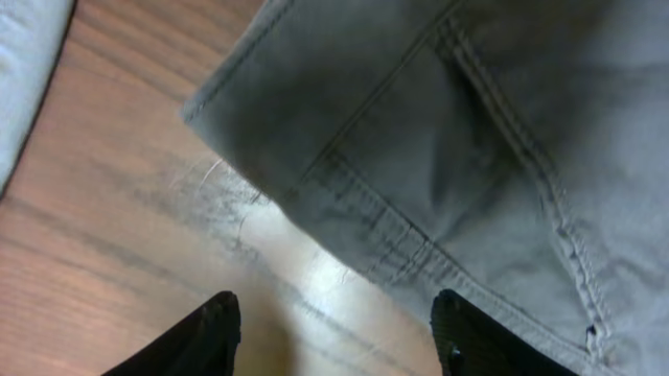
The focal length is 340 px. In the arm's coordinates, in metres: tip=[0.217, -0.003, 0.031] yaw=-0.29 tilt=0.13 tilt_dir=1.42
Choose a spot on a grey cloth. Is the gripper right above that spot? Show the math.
Grey cloth: pixel (444, 126)
Going straight down, the gripper lands at: (336, 253)
Gap right in the image ≈ 0.035 m
Gap up in the image ≈ 0.046 m
Image right, in the arm's axes = (cos(yaw), sin(yaw)) = (cos(-0.29), sin(-0.29)) = (0.958, -0.286)
Image up, in the arm's axes = (-sin(yaw), cos(yaw)) = (0.286, 0.958)
Move = gap right × image right + gap up × image up = 0.035 × (0.958, -0.286) + 0.046 × (0.286, 0.958) = (0.047, 0.034) m
Target = tip + move = (0.217, -0.003) + (0.047, 0.034) = (0.264, 0.031) m
Length of the move = √(0.047² + 0.034²) = 0.058 m
Lined up (within 0.02 m)? 0.058 ≥ 0.02, so no
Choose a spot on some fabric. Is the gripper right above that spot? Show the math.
Fabric: pixel (33, 19)
Going straight down, the gripper lands at: (336, 253)
Gap right in the image ≈ -0.098 m
Gap up in the image ≈ 0.078 m
Image right, in the arm's axes = (cos(yaw), sin(yaw)) = (cos(-0.29), sin(-0.29)) = (0.958, -0.286)
Image up, in the arm's axes = (-sin(yaw), cos(yaw)) = (0.286, 0.958)
Move = gap right × image right + gap up × image up = -0.098 × (0.958, -0.286) + 0.078 × (0.286, 0.958) = (-0.072, 0.103) m
Target = tip + move = (0.217, -0.003) + (-0.072, 0.103) = (0.145, 0.100) m
Length of the move = √((-0.072)² + 0.103²) = 0.126 m
Lined up (within 0.02 m)? 0.126 ≥ 0.02, so no
